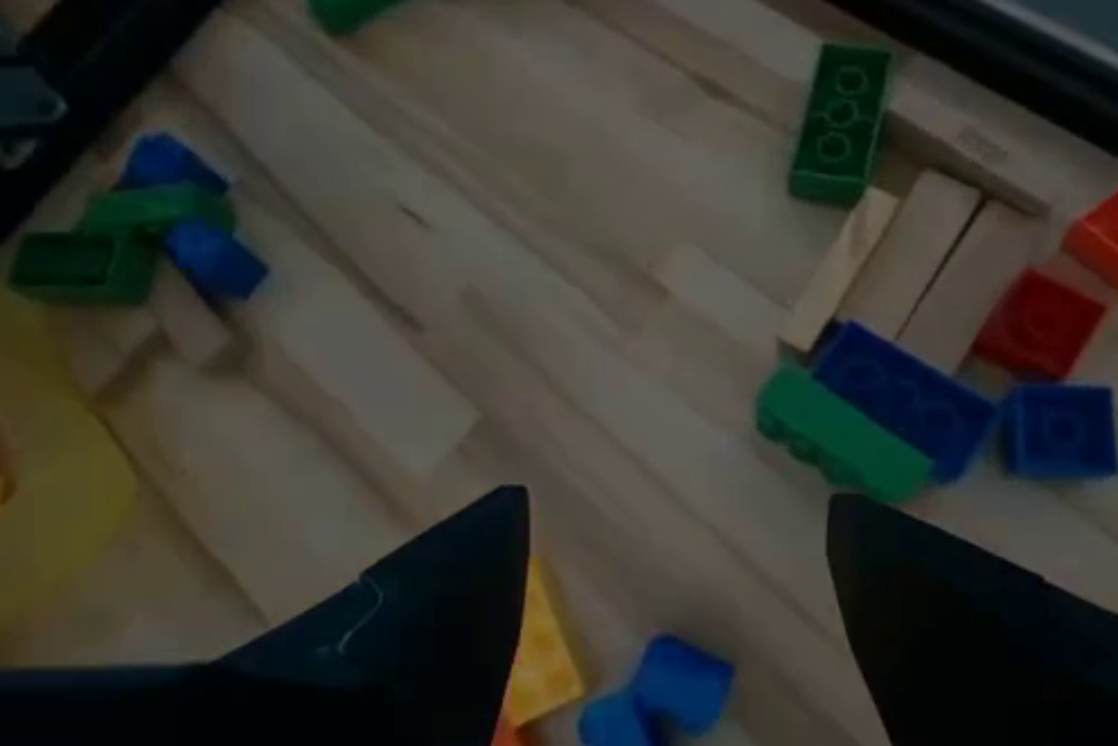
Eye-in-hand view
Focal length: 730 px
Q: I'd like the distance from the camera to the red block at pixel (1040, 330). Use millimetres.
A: Roughly 269 millimetres from the viewpoint.
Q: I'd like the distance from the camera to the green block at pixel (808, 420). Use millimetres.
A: Roughly 270 millimetres from the viewpoint.
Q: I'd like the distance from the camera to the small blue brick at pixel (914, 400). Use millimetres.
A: Roughly 270 millimetres from the viewpoint.
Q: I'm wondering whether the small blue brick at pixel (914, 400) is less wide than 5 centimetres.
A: yes
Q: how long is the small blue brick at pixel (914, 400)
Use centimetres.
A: Somewhere around 6.4 centimetres.
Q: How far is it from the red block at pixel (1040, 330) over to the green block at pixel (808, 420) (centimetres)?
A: 9.2 centimetres
